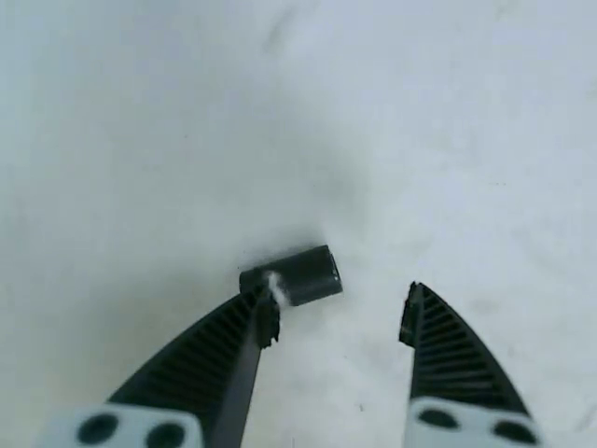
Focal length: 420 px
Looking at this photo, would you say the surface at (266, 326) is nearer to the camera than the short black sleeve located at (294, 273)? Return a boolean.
True
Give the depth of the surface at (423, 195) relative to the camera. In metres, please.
Estimated at 0.167 m.
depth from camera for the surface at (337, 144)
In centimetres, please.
Its depth is about 16.5 cm.
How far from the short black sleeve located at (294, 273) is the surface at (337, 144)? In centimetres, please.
About 5.3 cm.
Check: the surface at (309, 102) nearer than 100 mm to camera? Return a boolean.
False
